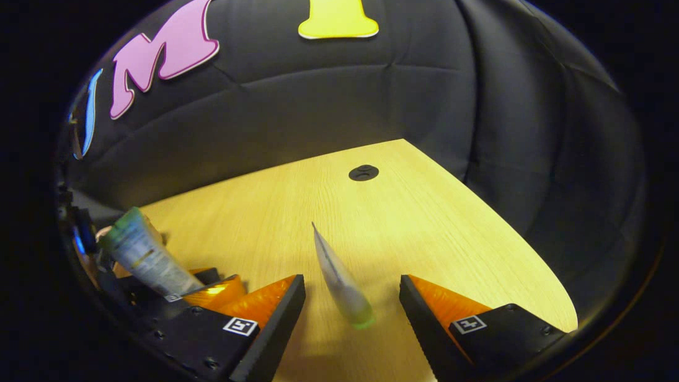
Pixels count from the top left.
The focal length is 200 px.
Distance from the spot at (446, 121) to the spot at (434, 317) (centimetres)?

Straight-line distance, the spot at (434, 317) to the spot at (446, 121): 50.0 centimetres.

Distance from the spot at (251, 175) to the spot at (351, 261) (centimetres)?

Straight-line distance, the spot at (351, 261) to the spot at (251, 175): 35.7 centimetres.

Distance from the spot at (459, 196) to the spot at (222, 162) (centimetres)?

Straight-line distance, the spot at (222, 162) to the spot at (459, 196): 48.5 centimetres.

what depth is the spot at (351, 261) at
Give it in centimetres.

Along the camera's viewing axis, the spot at (351, 261) is 19.4 centimetres out.

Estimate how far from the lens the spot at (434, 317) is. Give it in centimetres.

Looking through the camera, the spot at (434, 317) is about 7.4 centimetres away.

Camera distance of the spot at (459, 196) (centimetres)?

The spot at (459, 196) lies at roughly 24.0 centimetres from the camera.

